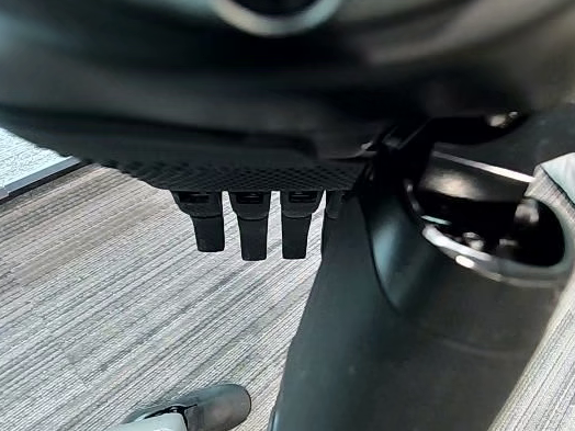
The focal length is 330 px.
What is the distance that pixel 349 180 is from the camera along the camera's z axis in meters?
0.076

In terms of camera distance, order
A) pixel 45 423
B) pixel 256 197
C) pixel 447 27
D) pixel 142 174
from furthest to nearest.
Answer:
1. pixel 45 423
2. pixel 256 197
3. pixel 142 174
4. pixel 447 27

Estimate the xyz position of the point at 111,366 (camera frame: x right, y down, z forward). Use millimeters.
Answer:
(-261, 224, 484)

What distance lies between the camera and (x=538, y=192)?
812mm

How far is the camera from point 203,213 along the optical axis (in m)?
0.144

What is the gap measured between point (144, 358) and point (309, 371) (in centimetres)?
51.7

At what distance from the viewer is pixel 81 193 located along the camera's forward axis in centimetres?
54.6

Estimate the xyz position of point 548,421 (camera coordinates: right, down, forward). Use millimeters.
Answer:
(512, 406, 643)

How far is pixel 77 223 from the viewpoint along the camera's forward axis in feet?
1.738

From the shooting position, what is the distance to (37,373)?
45.4 cm

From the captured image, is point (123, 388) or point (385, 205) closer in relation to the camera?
point (385, 205)

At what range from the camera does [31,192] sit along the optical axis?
0.524 m

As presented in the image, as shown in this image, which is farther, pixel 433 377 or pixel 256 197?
pixel 256 197

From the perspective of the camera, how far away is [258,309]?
1.858 feet

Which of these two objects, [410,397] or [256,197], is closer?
[410,397]

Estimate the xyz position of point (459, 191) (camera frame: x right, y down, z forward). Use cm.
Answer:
(3.1, -0.4, 6.1)

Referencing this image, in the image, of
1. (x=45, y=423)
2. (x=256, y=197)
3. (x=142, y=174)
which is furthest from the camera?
(x=45, y=423)

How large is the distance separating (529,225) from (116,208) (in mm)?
595

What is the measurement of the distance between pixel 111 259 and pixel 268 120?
0.557 metres

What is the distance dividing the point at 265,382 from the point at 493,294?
551 millimetres

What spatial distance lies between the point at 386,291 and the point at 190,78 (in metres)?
0.048

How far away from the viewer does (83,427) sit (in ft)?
1.476
